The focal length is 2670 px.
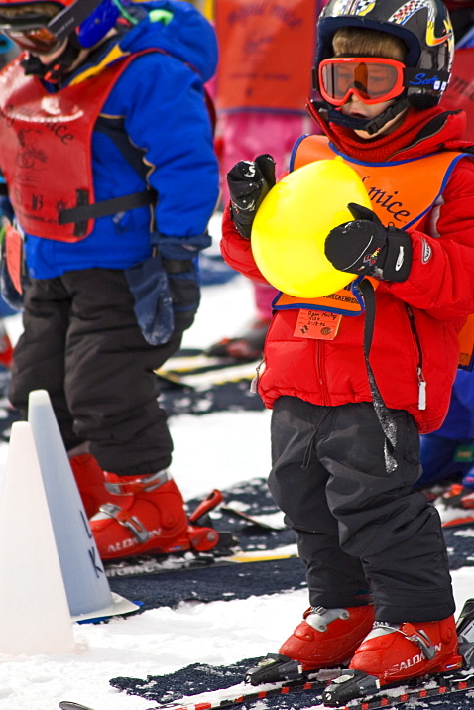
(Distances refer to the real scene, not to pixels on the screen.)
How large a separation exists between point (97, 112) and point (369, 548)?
98.5 inches

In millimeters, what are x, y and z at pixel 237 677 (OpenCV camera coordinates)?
(1, 791, 6563)

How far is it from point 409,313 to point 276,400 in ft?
1.45

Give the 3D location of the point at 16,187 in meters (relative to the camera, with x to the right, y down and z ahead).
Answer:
(-0.72, -0.54, 8.68)

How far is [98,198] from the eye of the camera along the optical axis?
8499 millimetres

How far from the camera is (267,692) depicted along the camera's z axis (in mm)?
6238

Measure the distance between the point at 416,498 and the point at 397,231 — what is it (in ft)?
2.43

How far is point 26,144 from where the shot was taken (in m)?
8.51

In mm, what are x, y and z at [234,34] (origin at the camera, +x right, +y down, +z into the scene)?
(-13, -1707, 14197)

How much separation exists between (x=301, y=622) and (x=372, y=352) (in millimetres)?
817

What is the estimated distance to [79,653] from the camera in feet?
22.9

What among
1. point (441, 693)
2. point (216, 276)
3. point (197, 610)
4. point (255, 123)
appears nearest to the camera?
point (441, 693)

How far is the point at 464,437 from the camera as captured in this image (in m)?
9.95

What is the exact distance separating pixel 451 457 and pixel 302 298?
147 inches

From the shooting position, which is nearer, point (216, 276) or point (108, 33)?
point (108, 33)

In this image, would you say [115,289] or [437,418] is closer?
[437,418]

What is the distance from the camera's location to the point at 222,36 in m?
14.4

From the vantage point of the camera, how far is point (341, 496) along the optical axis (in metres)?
6.21

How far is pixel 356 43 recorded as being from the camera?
21.3 feet

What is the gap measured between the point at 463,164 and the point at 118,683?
60.0 inches

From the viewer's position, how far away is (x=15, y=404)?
888cm

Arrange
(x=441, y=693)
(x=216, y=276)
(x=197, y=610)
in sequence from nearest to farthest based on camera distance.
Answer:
(x=441, y=693), (x=197, y=610), (x=216, y=276)

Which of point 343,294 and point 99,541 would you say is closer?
point 343,294
